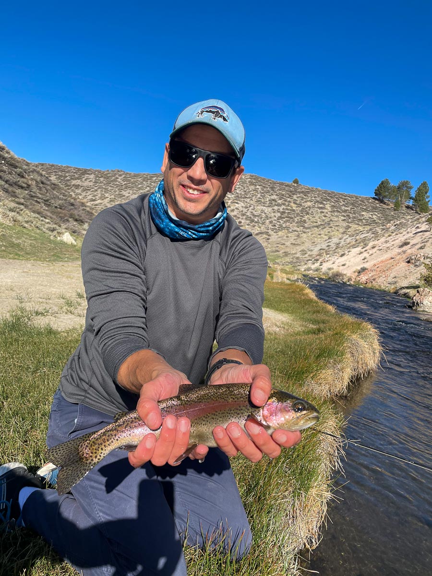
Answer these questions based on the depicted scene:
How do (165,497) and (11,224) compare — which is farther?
(11,224)

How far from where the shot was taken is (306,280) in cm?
3581

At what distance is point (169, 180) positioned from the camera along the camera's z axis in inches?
141

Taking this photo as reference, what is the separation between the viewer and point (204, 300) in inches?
140

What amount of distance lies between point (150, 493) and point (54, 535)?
0.78 metres

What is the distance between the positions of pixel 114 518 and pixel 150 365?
1.22 meters

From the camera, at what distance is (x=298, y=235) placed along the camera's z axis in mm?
69125

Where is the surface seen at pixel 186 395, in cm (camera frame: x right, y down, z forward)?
(-21, 78, 262)

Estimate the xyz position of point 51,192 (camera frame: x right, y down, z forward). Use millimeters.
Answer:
(-16226, -9404, 35875)

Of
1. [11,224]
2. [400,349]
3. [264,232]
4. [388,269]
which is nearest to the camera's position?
[400,349]

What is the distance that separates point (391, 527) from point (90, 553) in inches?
166

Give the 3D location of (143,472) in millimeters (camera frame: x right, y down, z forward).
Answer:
(-608, 1543, 3039)

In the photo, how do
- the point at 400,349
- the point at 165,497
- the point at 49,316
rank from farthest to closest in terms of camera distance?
the point at 400,349 > the point at 49,316 > the point at 165,497

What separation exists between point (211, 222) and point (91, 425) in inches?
85.4

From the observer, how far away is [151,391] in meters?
2.46

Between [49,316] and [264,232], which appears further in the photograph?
[264,232]

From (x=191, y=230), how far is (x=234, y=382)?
1.50m

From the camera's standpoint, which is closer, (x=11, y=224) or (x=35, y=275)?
(x=35, y=275)

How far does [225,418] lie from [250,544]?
1384 mm

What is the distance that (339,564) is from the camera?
165 inches

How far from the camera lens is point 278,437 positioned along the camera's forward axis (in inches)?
104

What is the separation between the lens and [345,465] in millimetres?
6176

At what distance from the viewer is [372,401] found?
9.05 m
